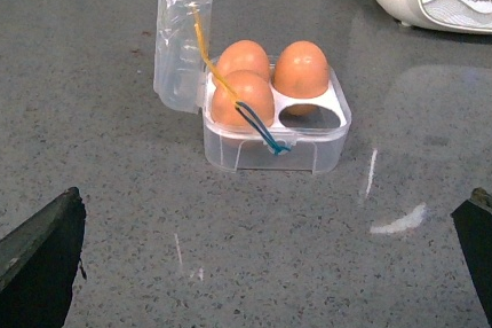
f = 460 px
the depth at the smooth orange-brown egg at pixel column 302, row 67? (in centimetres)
32.3 cm from the camera.
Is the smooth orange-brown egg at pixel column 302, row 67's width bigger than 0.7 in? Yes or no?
Yes
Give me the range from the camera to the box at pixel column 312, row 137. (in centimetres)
Estimated at 28.9 cm.
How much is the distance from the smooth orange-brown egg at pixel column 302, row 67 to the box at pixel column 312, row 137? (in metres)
It's about 0.058 m.
